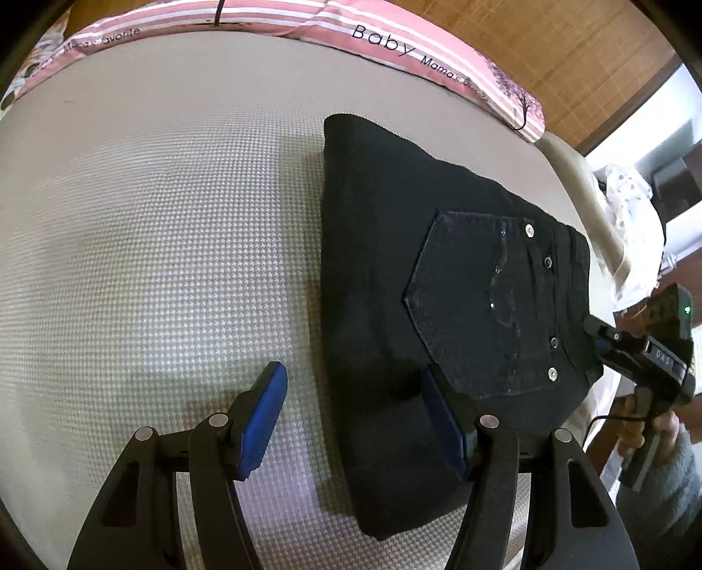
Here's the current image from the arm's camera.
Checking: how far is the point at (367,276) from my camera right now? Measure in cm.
12.5 cm
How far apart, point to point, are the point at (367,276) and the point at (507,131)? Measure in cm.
54.7 cm
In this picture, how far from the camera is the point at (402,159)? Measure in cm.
14.1 cm
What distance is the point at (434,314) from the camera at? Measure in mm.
132 mm
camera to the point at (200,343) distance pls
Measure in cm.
11.1 cm
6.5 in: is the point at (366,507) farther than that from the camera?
no
